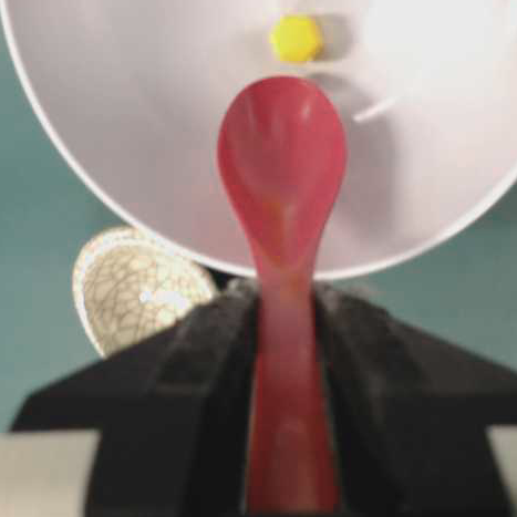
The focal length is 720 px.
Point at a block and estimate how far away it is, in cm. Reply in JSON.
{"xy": [296, 37], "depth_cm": 20.9}
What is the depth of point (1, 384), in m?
0.37
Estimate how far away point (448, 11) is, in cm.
20.1
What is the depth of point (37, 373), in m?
0.36
